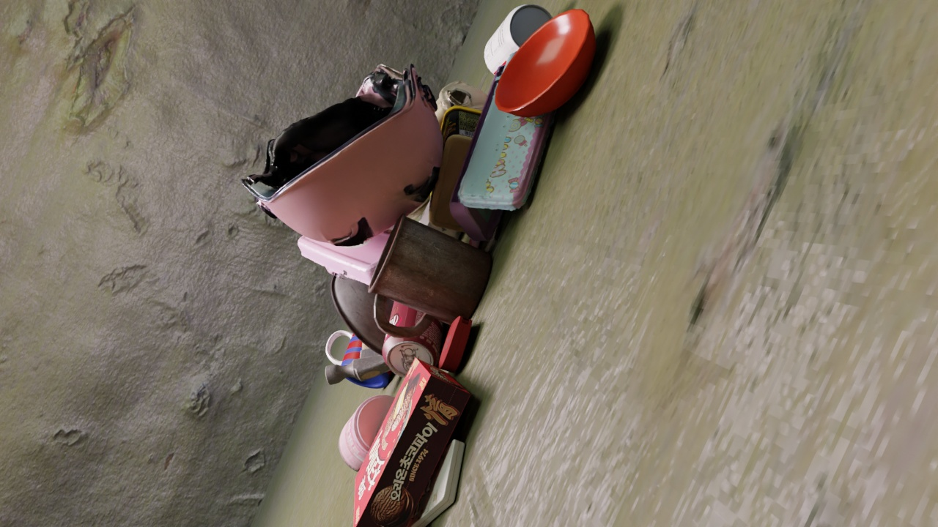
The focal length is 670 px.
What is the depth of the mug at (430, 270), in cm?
70.4
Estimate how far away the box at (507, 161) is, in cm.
72.8
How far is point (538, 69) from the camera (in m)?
0.645
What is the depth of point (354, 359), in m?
0.979
